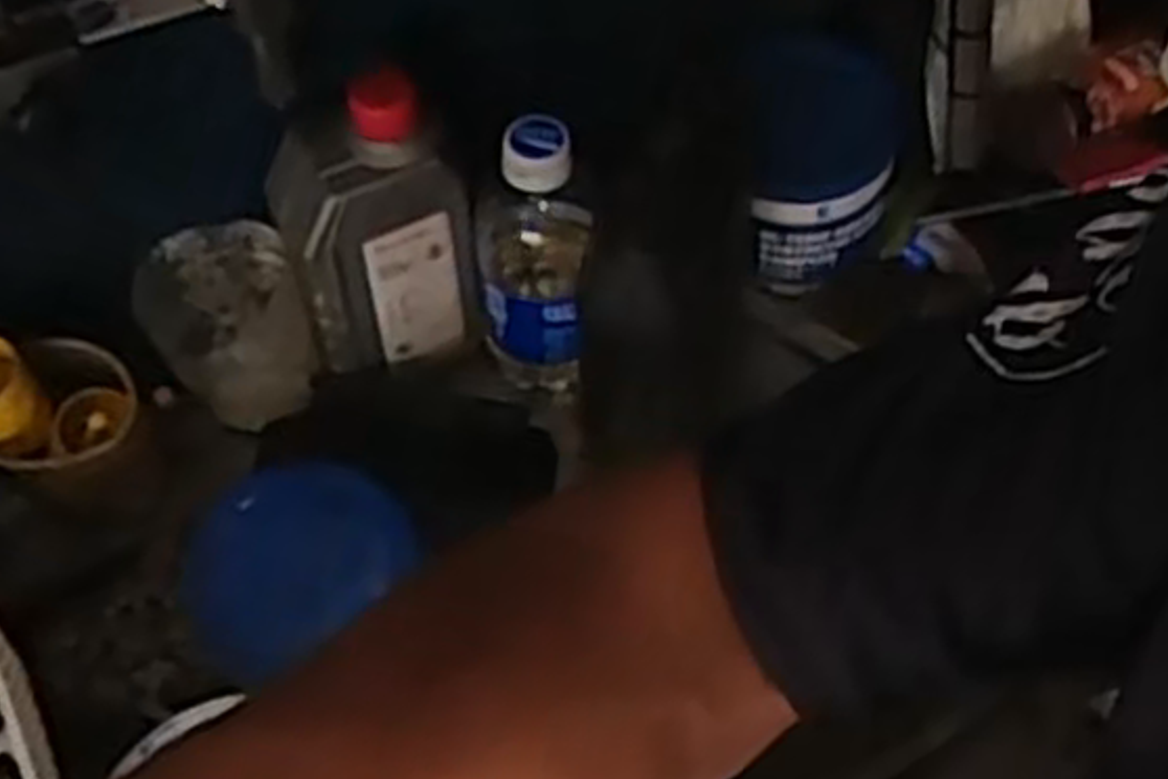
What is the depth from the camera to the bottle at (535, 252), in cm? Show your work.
Edges: (548, 114), (522, 384)
Physical span across the line of sight ≈ 12.6 cm
Span in pixels = √((548 − 522)² + (384 − 114)²) = 271 px
Focal length ≈ 1520 px
Distance from the camera = focal length × physical span ÷ span in pixels = 1520 × 12.6 ÷ 271 = 70.7 cm
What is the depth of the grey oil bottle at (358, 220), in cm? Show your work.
Edges: (352, 80), (450, 357)
Physical span across the line of sight ≈ 13.4 cm
Span in pixels = √((450 − 352)² + (357 − 80)²) = 294 px
Distance from the camera = focal length × physical span ÷ span in pixels = 1520 × 13.4 ÷ 294 = 69.3 cm
